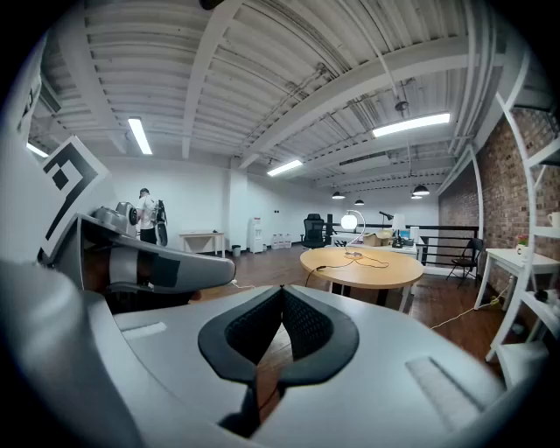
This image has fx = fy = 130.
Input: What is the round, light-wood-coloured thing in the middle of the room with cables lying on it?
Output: It's a round table.
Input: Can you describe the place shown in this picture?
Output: It's a large open workspace with white walls, a brick wall on one side, and a white ceiling with exposed beams and pipes. Tables, chairs and shelves are spread over a dark wood floor, and someone is standing toward the left. A gripper with dark, ridged fingers fills the foreground.
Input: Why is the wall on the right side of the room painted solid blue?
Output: It isn't blue; it's reddish-brown brick.
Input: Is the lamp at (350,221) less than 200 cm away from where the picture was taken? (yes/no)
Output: yes
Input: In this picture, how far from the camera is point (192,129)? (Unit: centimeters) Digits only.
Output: 223
